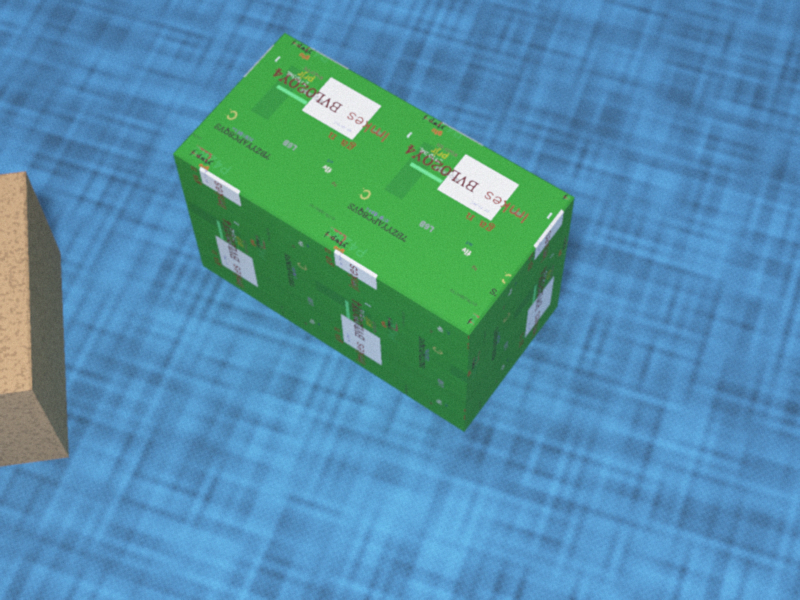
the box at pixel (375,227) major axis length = 14.1 centimetres
